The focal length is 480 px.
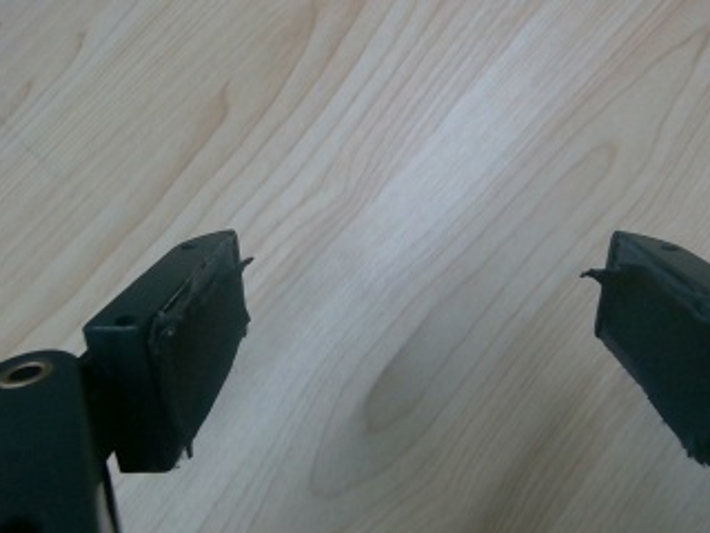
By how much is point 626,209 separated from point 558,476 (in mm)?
73

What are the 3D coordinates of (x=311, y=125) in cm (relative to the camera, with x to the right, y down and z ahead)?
(-1.5, -5.0, 17.2)

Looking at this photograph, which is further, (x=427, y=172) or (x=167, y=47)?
(x=167, y=47)

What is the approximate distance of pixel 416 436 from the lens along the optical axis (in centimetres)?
12.4

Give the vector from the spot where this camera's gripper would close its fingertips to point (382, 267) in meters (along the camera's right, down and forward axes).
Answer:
(-0.009, -0.006, 0.032)

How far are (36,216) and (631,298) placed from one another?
208 millimetres

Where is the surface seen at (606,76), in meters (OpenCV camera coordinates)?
(0.079, -0.060, 0.145)

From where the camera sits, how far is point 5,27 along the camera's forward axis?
0.250 meters

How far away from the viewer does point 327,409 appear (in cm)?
13.3

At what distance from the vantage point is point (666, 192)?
5.01 inches

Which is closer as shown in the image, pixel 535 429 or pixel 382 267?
pixel 535 429

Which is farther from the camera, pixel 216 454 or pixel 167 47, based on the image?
pixel 167 47

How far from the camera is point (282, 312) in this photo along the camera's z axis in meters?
0.147

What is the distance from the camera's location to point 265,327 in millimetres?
147

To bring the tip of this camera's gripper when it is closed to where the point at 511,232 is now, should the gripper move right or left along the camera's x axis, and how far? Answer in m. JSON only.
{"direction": "right", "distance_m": 0.028}

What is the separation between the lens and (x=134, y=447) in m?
0.073

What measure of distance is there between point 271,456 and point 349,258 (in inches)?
2.37

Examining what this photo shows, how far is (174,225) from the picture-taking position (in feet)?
0.566

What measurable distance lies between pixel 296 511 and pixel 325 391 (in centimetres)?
3.1

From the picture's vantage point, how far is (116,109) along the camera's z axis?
20.4 cm

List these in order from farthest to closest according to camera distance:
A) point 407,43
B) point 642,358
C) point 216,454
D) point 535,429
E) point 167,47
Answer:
point 167,47
point 407,43
point 216,454
point 535,429
point 642,358

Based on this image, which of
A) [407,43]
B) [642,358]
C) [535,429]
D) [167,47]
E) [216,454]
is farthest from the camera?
[167,47]

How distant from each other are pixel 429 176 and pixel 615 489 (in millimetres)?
98

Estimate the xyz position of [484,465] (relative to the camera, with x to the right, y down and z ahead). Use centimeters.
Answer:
(3.2, 4.9, 11.6)

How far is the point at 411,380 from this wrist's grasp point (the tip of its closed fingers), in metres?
0.030

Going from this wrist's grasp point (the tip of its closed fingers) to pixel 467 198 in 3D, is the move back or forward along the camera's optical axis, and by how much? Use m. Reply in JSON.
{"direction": "forward", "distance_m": 0.032}
